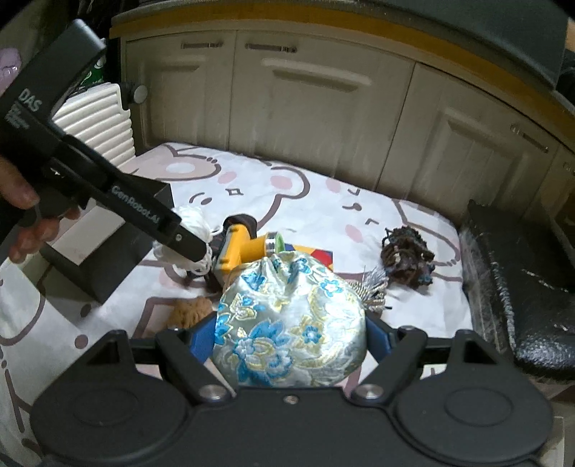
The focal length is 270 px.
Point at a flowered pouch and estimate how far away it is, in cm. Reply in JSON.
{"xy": [287, 323], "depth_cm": 11.5}
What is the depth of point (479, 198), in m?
0.458
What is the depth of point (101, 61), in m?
0.468
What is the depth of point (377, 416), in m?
0.048
